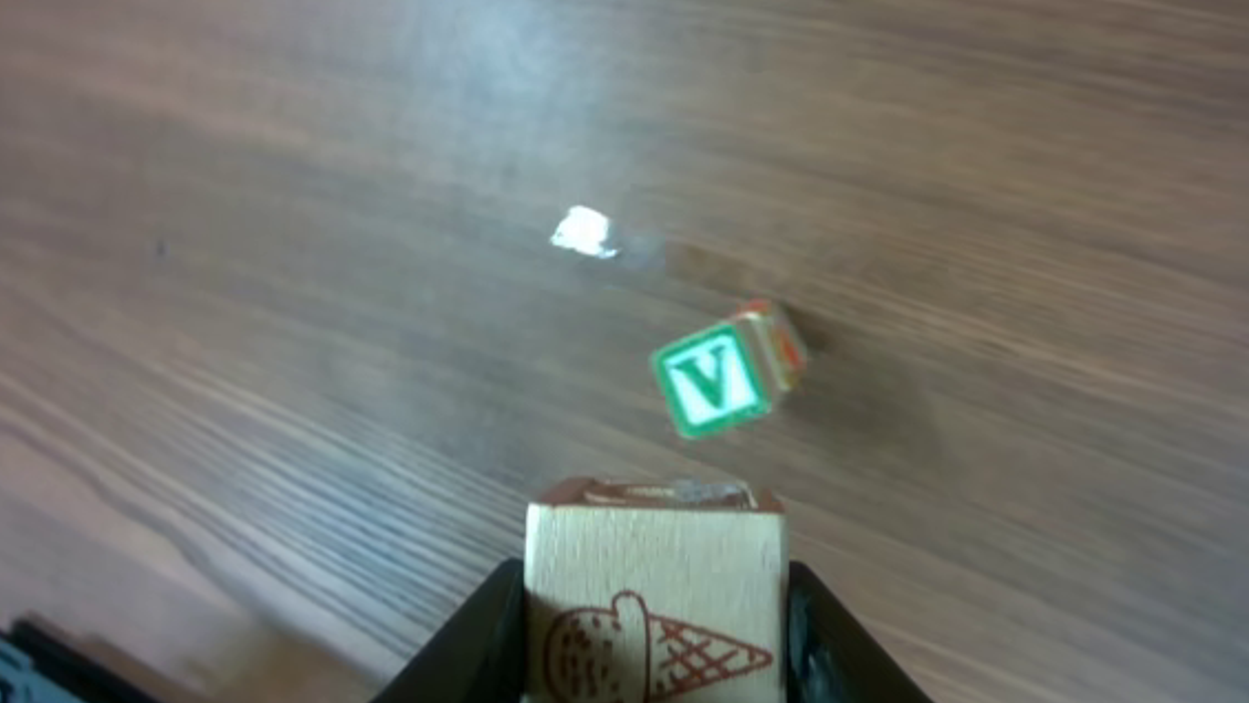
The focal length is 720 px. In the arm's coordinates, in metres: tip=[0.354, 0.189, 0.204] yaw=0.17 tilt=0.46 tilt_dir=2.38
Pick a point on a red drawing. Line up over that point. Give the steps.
Red drawing: at (628, 657)
Where the gripper would land: (656, 595)
Error right in the image: about 0.000 m
Error up in the image: about -0.003 m
Image right, in the arm's axes = (cos(yaw), sin(yaw)) = (cos(0.17), sin(0.17)) = (0.986, 0.169)
Image up, in the arm's axes = (-sin(yaw), cos(yaw)) = (-0.169, 0.986)
Move = error right * image right + error up * image up = 0.000 * (0.986, 0.169) + (-0.003) * (-0.169, 0.986) = (0.001, -0.003) m
New position = tip + move = (0.354, 0.189) + (0.001, -0.003) = (0.355, 0.186) m
Length of the move = sqrt(0.001^2 + (-0.003)^2) = 0.003 m
Already lined up (within 0.02 m)? 0.003 < 0.02, so yes
